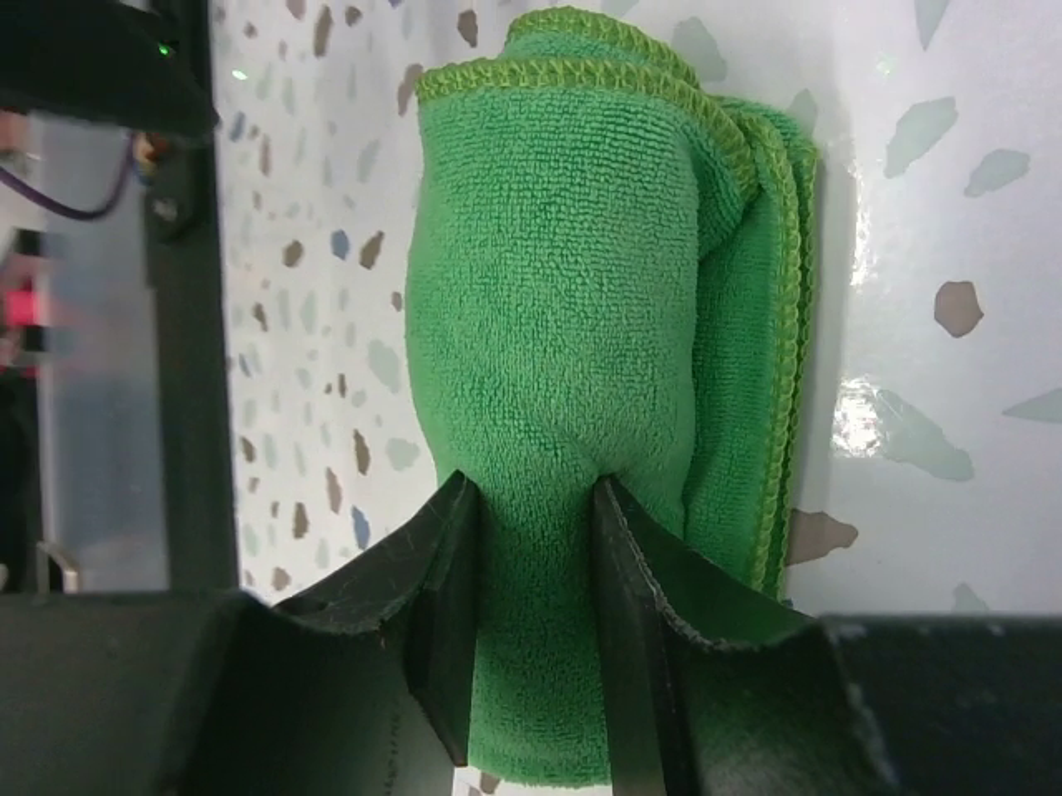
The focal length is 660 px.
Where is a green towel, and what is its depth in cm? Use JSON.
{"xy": [609, 286], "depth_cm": 11.9}
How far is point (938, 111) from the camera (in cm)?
12.1
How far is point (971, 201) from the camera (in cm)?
11.8
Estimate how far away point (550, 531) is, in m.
0.126
